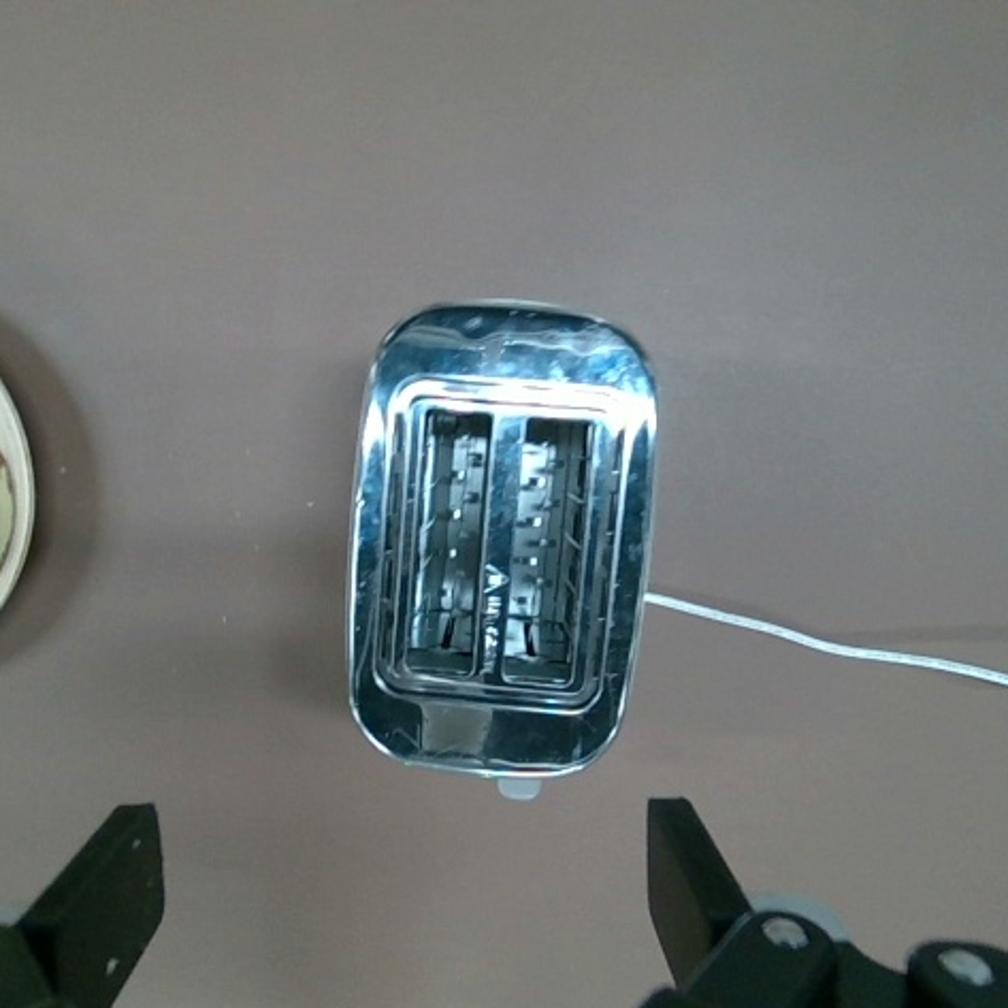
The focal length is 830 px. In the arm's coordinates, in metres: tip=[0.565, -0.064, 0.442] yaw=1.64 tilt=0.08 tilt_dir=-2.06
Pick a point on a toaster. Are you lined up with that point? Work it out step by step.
Toaster: at (508, 555)
Going straight down, the gripper lands at: (473, 579)
Gap right in the picture: about 0.020 m
Gap up in the picture: about 0.019 m
Picture right, in the arm's axes = (cos(yaw), sin(yaw)) = (cos(1.64), sin(1.64)) = (-0.069, 0.998)
Picture up, in the arm's axes = (-sin(yaw), cos(yaw)) = (-0.998, -0.069)
Move = gap right * picture right + gap up * picture up = 0.020 * (-0.069, 0.998) + 0.019 * (-0.998, -0.069) = (-0.020, 0.019) m
Target = tip + move = (0.565, -0.064) + (-0.020, 0.019) = (0.545, -0.045) m
Length of the move = sqrt((-0.020)^2 + 0.019^2) = 0.028 m
Lined up (within 0.02 m)? 0.028 >= 0.02, so no
